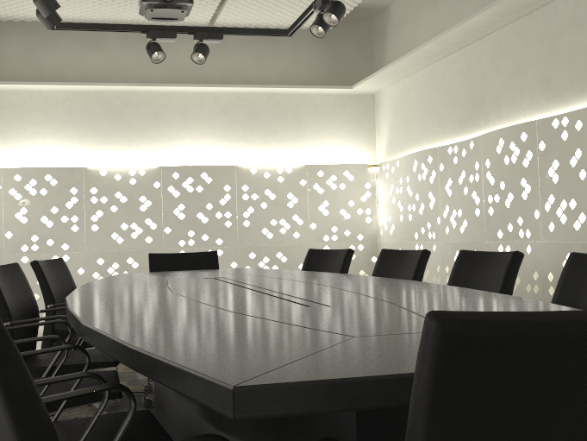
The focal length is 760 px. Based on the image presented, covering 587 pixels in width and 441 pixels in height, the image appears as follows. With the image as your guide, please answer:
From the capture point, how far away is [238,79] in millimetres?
6299

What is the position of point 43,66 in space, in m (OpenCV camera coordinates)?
(-1.96, -1.21, 5.90)

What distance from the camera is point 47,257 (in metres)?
5.76

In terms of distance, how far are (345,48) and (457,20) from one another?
1.58m

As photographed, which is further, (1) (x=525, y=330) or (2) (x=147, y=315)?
(2) (x=147, y=315)

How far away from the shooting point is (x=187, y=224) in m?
6.02

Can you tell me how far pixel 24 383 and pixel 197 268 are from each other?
3597 mm

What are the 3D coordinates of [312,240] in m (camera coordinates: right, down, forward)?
(0.15, 0.16, 6.28)

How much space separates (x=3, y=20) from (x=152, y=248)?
6.65 ft

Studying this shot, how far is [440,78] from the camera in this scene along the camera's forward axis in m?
5.37

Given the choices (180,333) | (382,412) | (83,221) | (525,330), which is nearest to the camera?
(525,330)

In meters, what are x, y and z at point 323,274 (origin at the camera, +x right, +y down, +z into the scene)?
(0.13, 0.24, 3.43)

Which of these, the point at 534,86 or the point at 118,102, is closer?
the point at 534,86

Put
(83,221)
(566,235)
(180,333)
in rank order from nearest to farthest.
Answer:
(180,333), (566,235), (83,221)

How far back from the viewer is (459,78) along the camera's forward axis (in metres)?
5.10

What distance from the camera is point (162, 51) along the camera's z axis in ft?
14.6

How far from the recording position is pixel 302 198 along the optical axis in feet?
20.6

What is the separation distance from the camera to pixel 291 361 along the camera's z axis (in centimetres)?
108

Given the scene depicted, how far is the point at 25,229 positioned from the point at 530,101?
3699 mm

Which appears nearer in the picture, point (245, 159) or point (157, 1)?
point (157, 1)

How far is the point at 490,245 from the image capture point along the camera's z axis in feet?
15.3

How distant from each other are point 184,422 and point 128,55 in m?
4.54

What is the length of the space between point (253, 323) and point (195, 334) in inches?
7.3
